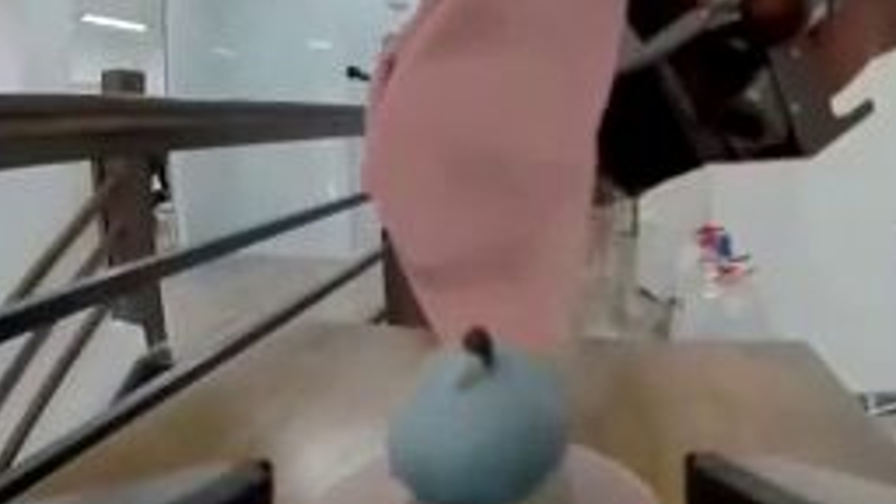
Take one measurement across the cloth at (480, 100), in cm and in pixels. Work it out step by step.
Real span ~ 5.5 cm
Edge pixels: (377, 83), (595, 120)
Apparent span = sqrt((595 - 377)**2 + (120 - 83)**2) = 221 px
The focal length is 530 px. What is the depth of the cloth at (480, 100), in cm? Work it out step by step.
Depth = focal length * real span / apparent span = 530 * 5.5 / 221 = 13.2 cm
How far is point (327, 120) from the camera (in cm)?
112.4
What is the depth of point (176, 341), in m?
2.491
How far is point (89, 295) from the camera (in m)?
0.556
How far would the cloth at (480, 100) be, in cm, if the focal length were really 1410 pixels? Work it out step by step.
Depth = focal length * real span / apparent span = 1410 * 5.5 / 221 = 35.1 cm
